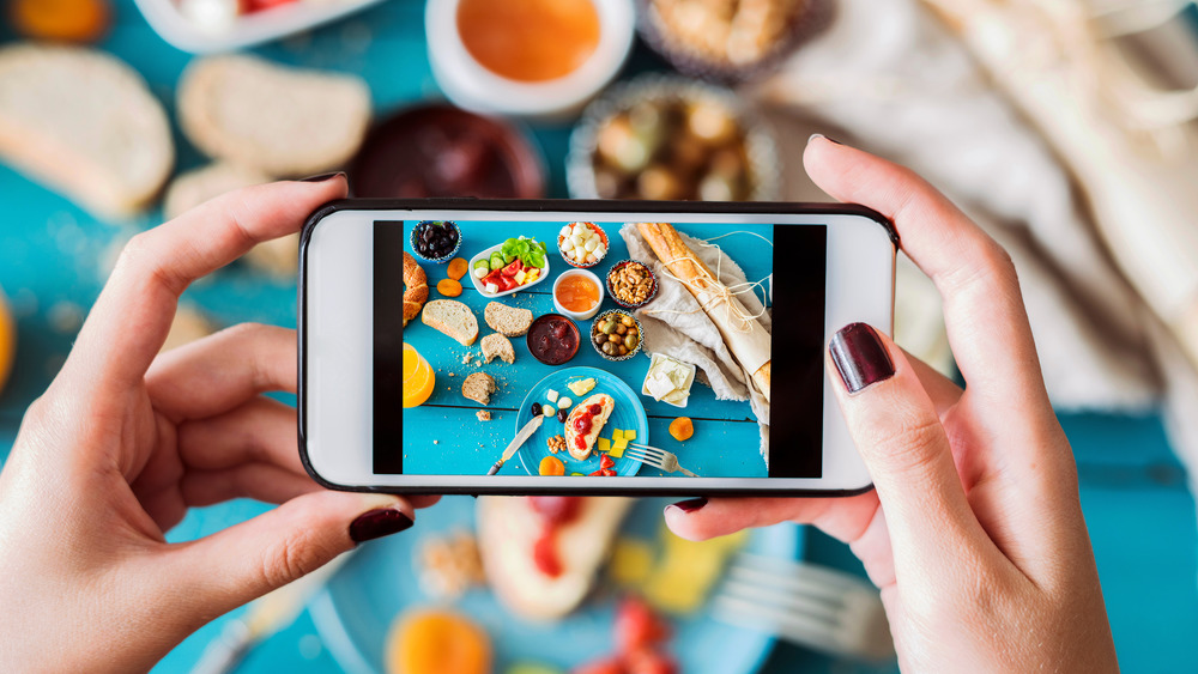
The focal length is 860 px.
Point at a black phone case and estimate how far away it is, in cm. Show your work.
Position in the image: (560, 207)
Edge pixels: (296, 332), (895, 250)
Apparent size = sqrt((895 - 296)^2 + (332 - 250)^2) = 605 px
Real size: about 15.1 cm
Depth = focal length * real size / apparent size = 860 * 15.1 / 605 = 21.5 cm
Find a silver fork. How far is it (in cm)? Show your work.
Position in the image: (805, 606)
Edge pixels: (724, 582), (889, 632)
Apparent size = sqrt((889 - 724)^2 + (632 - 582)^2) = 172 px
Real size: about 6.7 cm
Depth = focal length * real size / apparent size = 860 * 6.7 / 172 = 33.5 cm
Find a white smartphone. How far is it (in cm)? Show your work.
Position in the image: (586, 347)
Edge pixels: (303, 352), (888, 333)
Apparent size = sqrt((888 - 303)^2 + (352 - 333)^2) = 585 px
Real size: about 14.9 cm
Depth = focal length * real size / apparent size = 860 * 14.9 / 585 = 21.9 cm
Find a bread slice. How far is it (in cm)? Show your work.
Position in the image: (273, 115)
Edge pixels: (180, 98), (364, 129)
Apparent size = sqrt((364 - 180)^2 + (129 - 98)^2) = 187 px
Real size: about 7.2 cm
Depth = focal length * real size / apparent size = 860 * 7.2 / 187 = 33.1 cm
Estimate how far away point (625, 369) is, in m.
0.220
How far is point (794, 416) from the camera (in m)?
0.217
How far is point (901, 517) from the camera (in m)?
0.197
